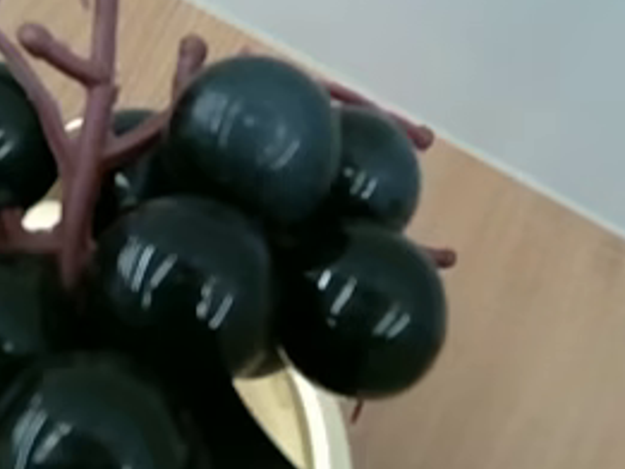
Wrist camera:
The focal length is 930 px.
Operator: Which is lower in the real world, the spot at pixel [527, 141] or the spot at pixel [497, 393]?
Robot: the spot at pixel [497, 393]
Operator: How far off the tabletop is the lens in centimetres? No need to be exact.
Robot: 34 cm
